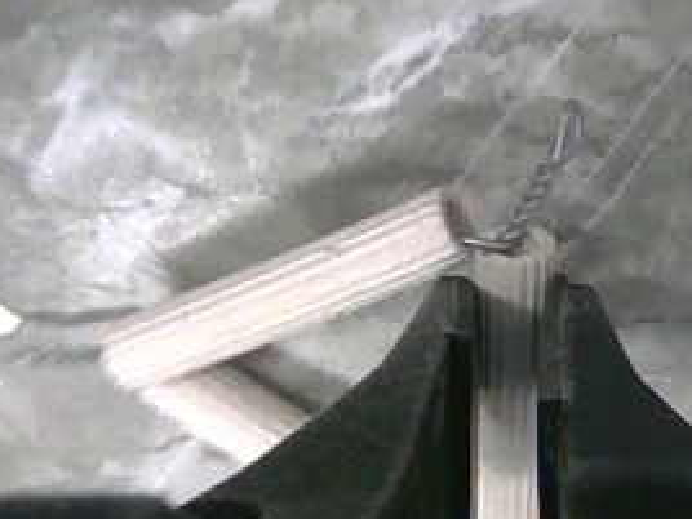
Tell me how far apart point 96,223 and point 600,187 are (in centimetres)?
7.4

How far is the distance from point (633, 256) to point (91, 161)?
8.0 centimetres

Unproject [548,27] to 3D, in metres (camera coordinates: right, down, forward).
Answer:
(0.028, -0.032, 0.151)

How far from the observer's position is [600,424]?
0.094 meters

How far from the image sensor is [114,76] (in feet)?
0.540

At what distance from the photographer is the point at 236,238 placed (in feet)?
0.564

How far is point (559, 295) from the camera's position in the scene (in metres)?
0.154

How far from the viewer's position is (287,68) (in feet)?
0.524

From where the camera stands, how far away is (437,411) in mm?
106

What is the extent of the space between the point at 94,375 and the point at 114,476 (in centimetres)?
1.8

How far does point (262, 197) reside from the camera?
0.553ft

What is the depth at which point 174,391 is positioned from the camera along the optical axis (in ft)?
0.581

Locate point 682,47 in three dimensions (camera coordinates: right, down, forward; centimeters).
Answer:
(4.6, -2.9, 14.8)

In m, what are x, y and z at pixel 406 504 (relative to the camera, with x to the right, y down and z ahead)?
(0.005, 0.018, 0.085)

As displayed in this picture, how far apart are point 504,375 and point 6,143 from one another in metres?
0.079

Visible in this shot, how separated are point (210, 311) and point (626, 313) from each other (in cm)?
6.1

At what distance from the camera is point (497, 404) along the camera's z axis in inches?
6.20
